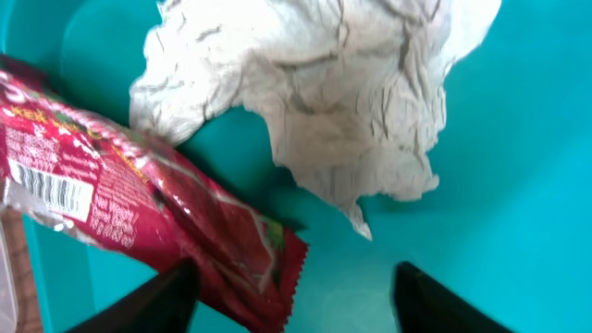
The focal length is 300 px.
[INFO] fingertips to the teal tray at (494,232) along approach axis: 2.3cm.
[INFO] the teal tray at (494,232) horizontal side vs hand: Right.
